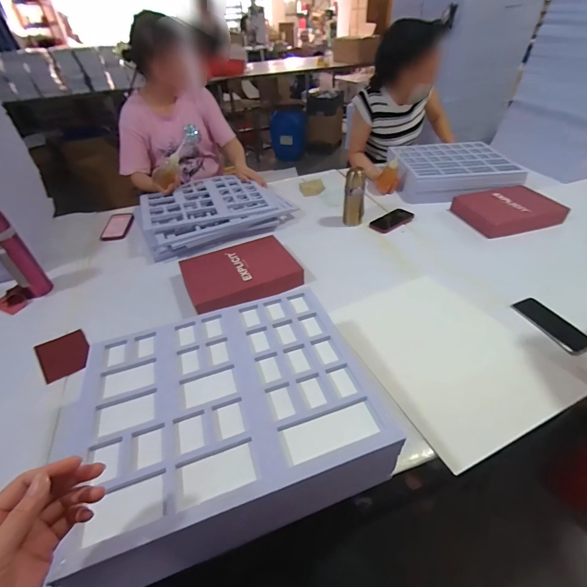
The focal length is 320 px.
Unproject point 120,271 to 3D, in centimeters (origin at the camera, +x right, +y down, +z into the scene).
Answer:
(-60.3, -7.7, 110.6)

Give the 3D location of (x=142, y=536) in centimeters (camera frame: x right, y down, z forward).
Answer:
(-16.6, 26.7, 34.9)

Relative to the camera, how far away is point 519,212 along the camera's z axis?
1.11 m

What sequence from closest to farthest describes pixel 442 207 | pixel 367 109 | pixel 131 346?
pixel 131 346, pixel 442 207, pixel 367 109

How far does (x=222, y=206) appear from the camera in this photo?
1148 mm

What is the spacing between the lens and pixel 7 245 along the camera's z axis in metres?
0.78

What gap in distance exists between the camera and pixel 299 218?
4.006 ft

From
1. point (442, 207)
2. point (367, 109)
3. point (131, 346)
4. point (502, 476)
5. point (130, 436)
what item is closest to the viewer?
point (130, 436)

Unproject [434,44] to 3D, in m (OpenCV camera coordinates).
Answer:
(0.542, -0.953, 1.218)

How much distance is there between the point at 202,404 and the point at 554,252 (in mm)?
1118

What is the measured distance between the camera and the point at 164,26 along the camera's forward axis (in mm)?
1199

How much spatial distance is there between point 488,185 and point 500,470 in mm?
1026

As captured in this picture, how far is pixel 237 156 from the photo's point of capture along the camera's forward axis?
144.6cm

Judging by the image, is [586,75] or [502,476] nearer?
[502,476]

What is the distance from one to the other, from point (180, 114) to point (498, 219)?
1.37m

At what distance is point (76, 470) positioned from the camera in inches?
11.81

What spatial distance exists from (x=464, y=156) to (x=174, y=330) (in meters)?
1.37

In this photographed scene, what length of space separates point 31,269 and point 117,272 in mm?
262

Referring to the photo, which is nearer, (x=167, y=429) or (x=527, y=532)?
(x=167, y=429)

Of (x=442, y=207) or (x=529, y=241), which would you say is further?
(x=442, y=207)

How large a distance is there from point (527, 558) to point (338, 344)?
3.568ft

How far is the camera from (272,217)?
1125 mm

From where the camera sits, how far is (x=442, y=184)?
4.101 feet
